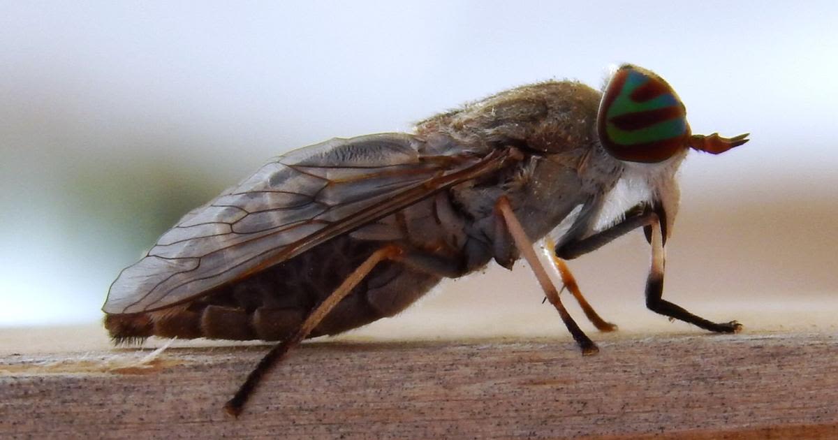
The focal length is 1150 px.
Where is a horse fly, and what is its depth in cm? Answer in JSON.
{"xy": [419, 215], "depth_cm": 2.9}
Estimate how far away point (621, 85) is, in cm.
2.9
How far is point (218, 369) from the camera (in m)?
0.023
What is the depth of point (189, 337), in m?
0.028
